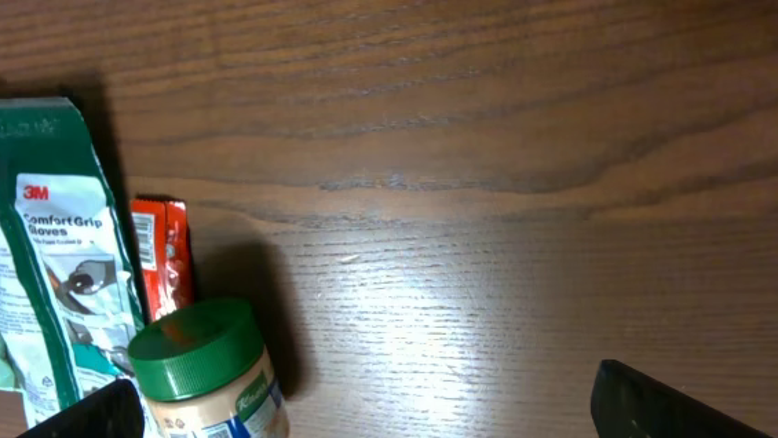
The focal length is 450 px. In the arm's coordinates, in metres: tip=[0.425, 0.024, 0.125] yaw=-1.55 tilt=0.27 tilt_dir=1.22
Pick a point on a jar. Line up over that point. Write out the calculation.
Jar: at (198, 353)
Going straight down, the gripper lands at: (425, 230)
Offset right in the image ≈ -0.098 m
Offset up in the image ≈ -0.053 m
Image right, in the arm's axes = (cos(yaw), sin(yaw)) = (cos(-1.55), sin(-1.55)) = (0.021, -1.000)
Image up, in the arm's axes = (-sin(yaw), cos(yaw)) = (1.000, 0.021)
Move = offset right * image right + offset up * image up = -0.098 * (0.021, -1.000) + (-0.053) * (1.000, 0.021) = (-0.055, 0.097) m
Target = tip + move = (0.425, 0.024) + (-0.055, 0.097) = (0.370, 0.121) m
Length of the move = sqrt((-0.055)^2 + 0.097^2) = 0.112 m
Lined up already (within 0.02 m)? 0.112 >= 0.02, so no
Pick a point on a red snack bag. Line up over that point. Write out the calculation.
Red snack bag: at (159, 215)
Going straight down, the gripper lands at: (425, 230)
Offset right in the image ≈ -0.150 m
Offset up in the image ≈ -0.003 m
Image right, in the arm's axes = (cos(yaw), sin(yaw)) = (cos(-1.55), sin(-1.55)) = (0.021, -1.000)
Image up, in the arm's axes = (-sin(yaw), cos(yaw)) = (1.000, 0.021)
Move = offset right * image right + offset up * image up = -0.150 * (0.021, -1.000) + (-0.003) * (1.000, 0.021) = (-0.006, 0.150) m
Target = tip + move = (0.425, 0.024) + (-0.006, 0.150) = (0.419, 0.174) m
Length of the move = sqrt((-0.006)^2 + 0.150^2) = 0.150 m
Lined up already (within 0.02 m)? 0.150 >= 0.02, so no
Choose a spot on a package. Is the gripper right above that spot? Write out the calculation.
Package: at (30, 193)
Going straight down, the gripper lands at: (425, 230)
Offset right in the image ≈ -0.227 m
Offset up in the image ≈ 0.008 m
Image right, in the arm's axes = (cos(yaw), sin(yaw)) = (cos(-1.55), sin(-1.55)) = (0.021, -1.000)
Image up, in the arm's axes = (-sin(yaw), cos(yaw)) = (1.000, 0.021)
Move = offset right * image right + offset up * image up = -0.227 * (0.021, -1.000) + 0.008 * (1.000, 0.021) = (0.003, 0.227) m
Target = tip + move = (0.425, 0.024) + (0.003, 0.227) = (0.428, 0.251) m
Length of the move = sqrt(0.003^2 + 0.227^2) = 0.227 m
Lined up (within 0.02 m)? 0.227 >= 0.02, so no
